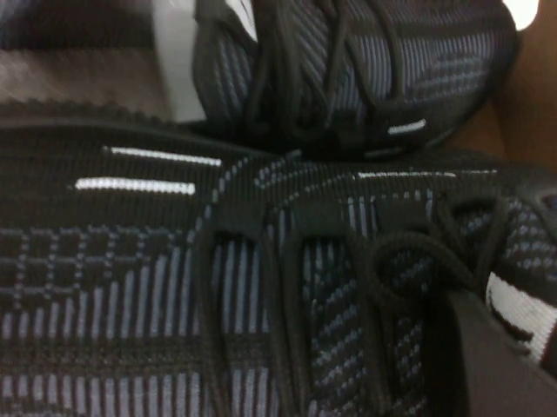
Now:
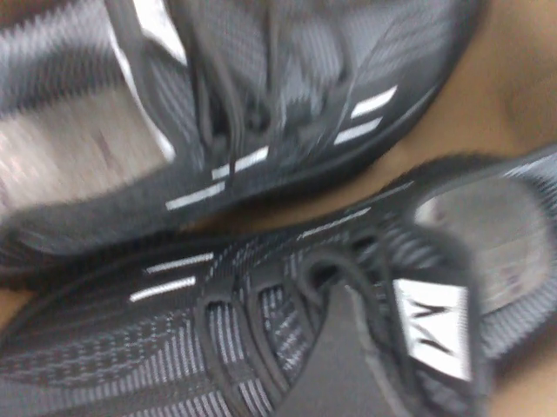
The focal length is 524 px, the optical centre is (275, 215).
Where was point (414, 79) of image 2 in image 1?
[442, 118]
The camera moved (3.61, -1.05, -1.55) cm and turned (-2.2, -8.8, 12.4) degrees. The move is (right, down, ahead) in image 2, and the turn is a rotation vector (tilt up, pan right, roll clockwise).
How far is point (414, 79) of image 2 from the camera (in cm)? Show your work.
In image 1: (442, 118)
Lens distortion: small
Corrected for the turn = (442, 118) rotated by (2.2, 8.8, -12.4) degrees = (508, 45)
Disparity in x = 508 − 414 = 94 px
Pixels from centre = 508 − 275 = 233 px
Depth = (focal length × move right − pixels from centre × move ahead) / disparity = (524 × 3.61 − 233 × (-1.55)) / 94 = (1891.64 − (-361.15)) / 94 = 2252.79 / 94 = 24.0 cm
